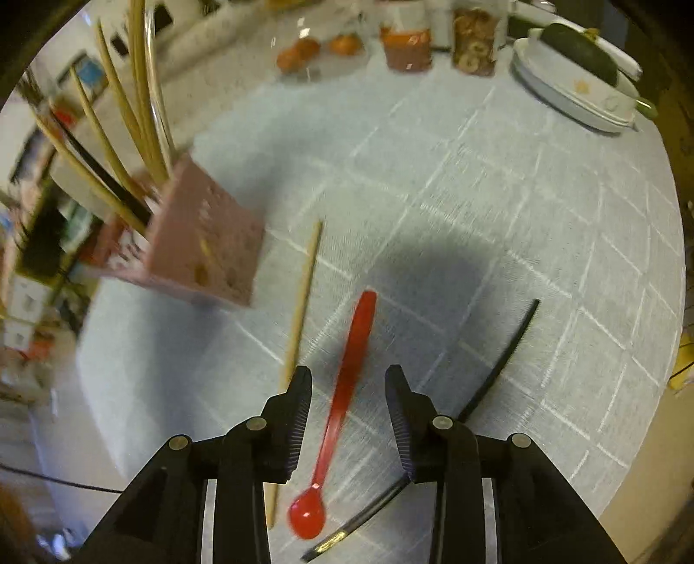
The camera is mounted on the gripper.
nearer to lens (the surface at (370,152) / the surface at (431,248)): the surface at (431,248)
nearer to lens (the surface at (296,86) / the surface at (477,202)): the surface at (477,202)
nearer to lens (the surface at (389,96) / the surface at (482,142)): the surface at (482,142)
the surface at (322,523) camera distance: 0.15 metres
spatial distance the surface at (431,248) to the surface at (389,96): 0.19 metres
